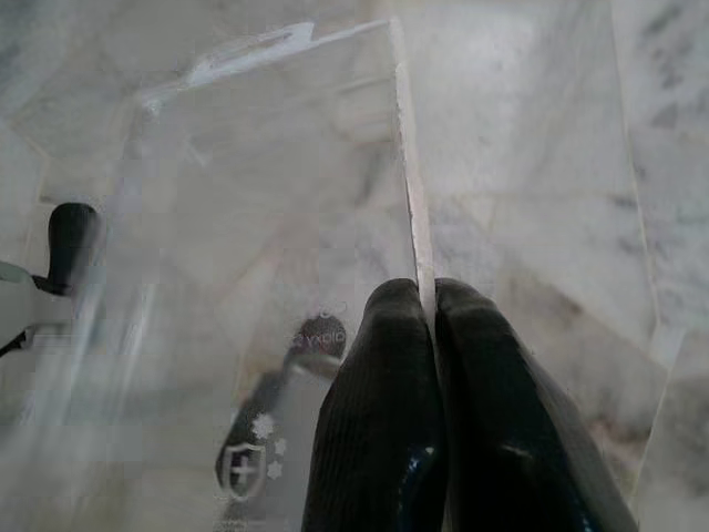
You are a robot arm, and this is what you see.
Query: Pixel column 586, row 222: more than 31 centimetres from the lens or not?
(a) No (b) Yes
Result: b
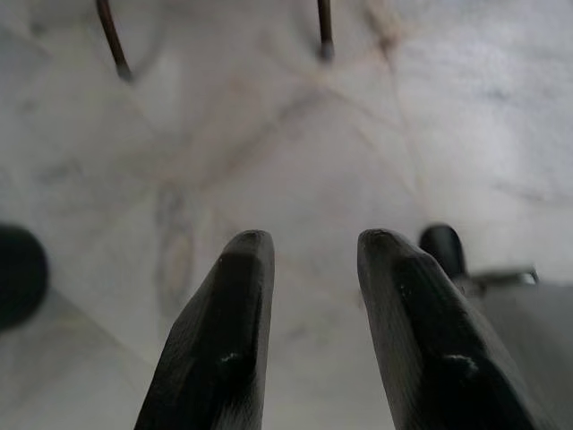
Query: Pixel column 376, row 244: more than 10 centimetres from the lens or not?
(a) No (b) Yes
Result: a
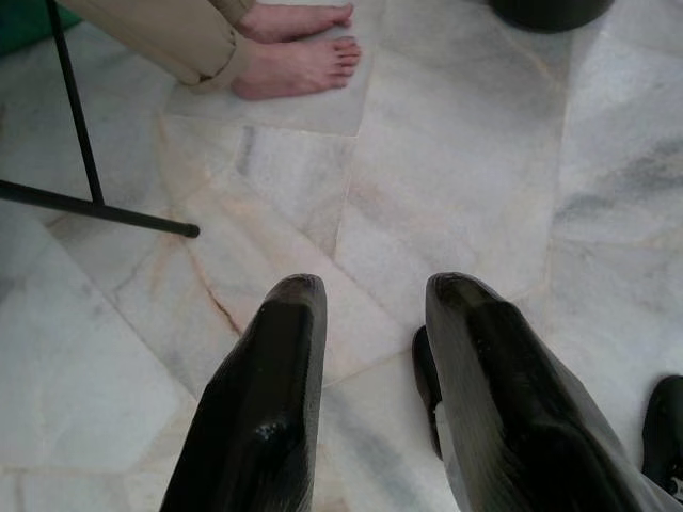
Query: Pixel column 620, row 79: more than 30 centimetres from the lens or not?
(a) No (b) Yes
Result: b
